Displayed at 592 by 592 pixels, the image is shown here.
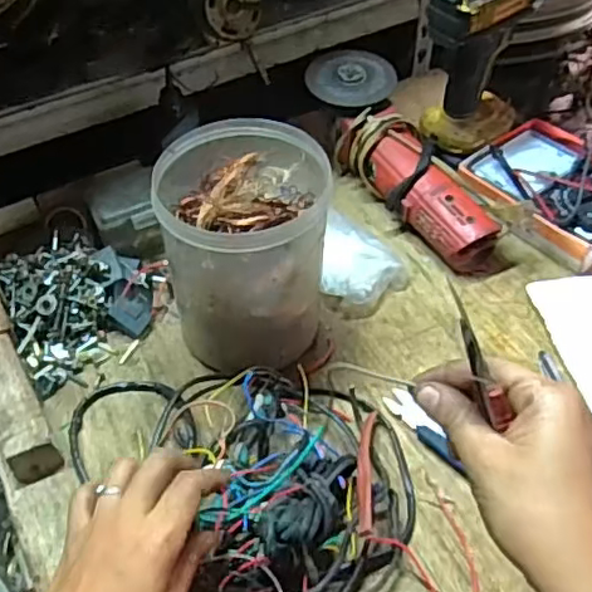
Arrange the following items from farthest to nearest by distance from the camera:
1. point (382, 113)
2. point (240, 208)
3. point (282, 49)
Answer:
1. point (282, 49)
2. point (382, 113)
3. point (240, 208)

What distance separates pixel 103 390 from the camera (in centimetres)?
62.3

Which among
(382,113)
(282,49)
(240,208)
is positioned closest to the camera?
(240,208)

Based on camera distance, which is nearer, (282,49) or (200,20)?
(200,20)

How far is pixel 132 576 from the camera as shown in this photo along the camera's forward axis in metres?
0.391

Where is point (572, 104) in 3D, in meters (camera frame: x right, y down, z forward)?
(0.430, -0.302, 1.137)

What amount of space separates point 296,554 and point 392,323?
0.833 ft

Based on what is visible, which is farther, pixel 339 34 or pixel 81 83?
pixel 339 34

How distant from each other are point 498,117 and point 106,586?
2.000ft

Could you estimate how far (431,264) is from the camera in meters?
0.715

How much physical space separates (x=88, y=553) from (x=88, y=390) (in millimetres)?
236

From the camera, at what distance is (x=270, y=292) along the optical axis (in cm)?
54.8

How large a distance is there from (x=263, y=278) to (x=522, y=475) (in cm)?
25.7

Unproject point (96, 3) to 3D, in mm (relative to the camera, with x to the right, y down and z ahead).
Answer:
(-234, -343, 801)

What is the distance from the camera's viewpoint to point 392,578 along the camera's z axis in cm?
52.6

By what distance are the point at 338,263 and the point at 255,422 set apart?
0.686ft

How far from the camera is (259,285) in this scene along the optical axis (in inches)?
21.48

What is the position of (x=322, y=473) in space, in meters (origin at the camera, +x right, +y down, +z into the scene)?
(0.018, 0.128, 0.538)

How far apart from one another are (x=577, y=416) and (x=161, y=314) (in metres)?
0.425

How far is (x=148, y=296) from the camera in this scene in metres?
0.666

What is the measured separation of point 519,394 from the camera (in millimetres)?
356

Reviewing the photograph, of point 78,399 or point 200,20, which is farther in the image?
point 200,20

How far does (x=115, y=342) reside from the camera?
2.144 ft
